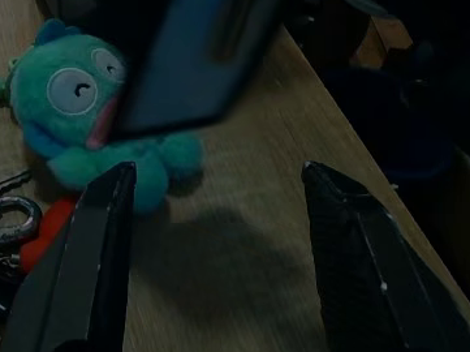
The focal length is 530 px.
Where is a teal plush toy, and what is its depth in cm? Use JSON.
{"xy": [63, 86], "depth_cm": 24.9}
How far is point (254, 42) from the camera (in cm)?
19.5
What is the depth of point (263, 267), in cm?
26.0
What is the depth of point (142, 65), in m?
0.179
